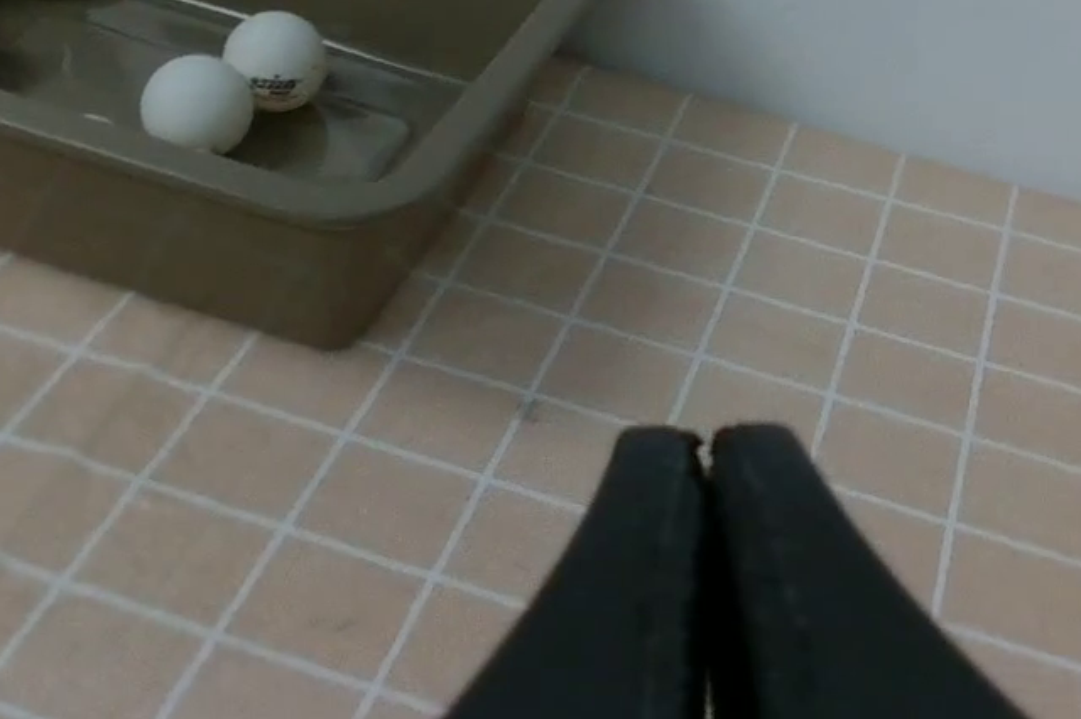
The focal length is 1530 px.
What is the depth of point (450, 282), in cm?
55.2
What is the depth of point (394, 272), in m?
0.513
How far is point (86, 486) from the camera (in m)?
0.462
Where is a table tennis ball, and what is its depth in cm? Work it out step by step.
Location: (196, 108)
Opposite edges: (147, 84), (251, 119)
Apparent span = √((251 - 147)² + (119 - 84)²) = 110 px
Real span ≈ 3.9 cm
Distance from the camera = focal length · real span / apparent span = 1530 · 3.9 / 110 = 54.2 cm
